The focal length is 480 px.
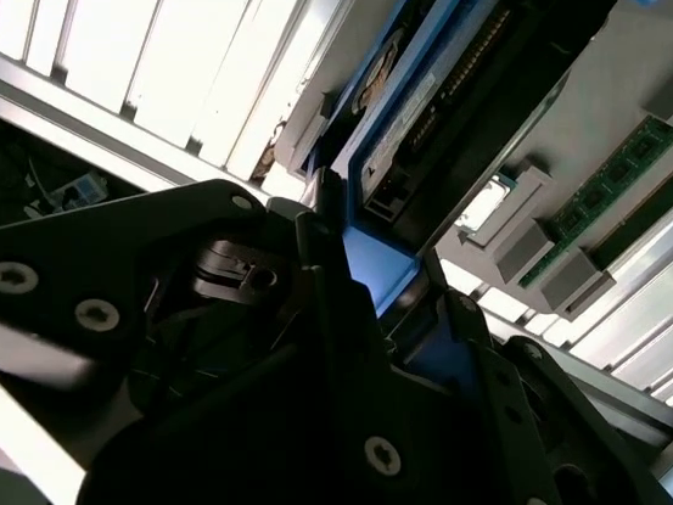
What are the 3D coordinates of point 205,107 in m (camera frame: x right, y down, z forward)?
(-0.072, -0.079, 0.261)

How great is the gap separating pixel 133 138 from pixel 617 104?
259 millimetres

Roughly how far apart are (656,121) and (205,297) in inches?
9.50

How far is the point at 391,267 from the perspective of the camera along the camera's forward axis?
130 mm

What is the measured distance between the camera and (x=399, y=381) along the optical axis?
0.292 feet

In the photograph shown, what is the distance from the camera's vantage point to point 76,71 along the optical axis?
25.3 centimetres

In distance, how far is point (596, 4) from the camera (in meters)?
0.10

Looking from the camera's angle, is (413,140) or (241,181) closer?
(413,140)

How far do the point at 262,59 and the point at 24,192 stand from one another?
121.1cm

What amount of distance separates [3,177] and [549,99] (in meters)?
1.39

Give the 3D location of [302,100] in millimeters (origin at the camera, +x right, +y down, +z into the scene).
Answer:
(-18, -81, 255)

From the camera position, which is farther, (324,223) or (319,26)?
(319,26)

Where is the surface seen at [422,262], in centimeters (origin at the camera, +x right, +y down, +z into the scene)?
(2.5, 0.3, 13.9)

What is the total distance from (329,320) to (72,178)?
1279 mm

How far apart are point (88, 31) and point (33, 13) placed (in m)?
0.03

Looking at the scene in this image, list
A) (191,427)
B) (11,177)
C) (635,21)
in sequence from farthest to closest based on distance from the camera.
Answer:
1. (11,177)
2. (635,21)
3. (191,427)

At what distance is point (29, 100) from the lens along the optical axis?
0.26m

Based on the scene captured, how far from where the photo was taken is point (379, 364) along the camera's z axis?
0.08 metres

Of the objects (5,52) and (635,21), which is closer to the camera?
(635,21)

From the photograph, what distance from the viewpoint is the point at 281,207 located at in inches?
4.89

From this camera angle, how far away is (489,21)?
0.11 meters

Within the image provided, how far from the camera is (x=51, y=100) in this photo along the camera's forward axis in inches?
10.28

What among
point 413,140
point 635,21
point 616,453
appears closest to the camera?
point 616,453
